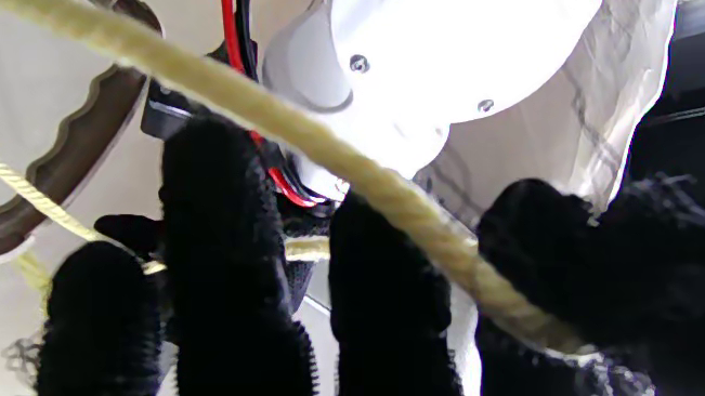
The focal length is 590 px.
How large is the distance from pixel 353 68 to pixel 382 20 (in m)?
0.018

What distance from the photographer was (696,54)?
1.771m

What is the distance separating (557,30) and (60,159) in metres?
0.190

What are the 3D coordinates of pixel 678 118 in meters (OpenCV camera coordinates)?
(1.006, -0.240, 1.844)

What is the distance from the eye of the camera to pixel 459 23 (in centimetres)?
16.9

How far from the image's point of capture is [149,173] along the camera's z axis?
0.476m

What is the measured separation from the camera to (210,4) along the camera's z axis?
1.697 feet

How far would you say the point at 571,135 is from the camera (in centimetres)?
78.5

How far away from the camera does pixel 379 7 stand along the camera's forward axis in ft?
0.541

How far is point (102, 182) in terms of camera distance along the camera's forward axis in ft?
1.491

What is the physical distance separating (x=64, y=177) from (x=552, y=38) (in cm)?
18.7

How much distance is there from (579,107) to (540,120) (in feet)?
0.299

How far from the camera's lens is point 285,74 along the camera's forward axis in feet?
0.717

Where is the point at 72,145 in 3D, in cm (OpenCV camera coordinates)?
(-11.3, -2.0, 24.2)

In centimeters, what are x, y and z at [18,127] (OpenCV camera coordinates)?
(-23.2, -4.8, 42.1)

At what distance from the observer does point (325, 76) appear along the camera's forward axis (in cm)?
20.6
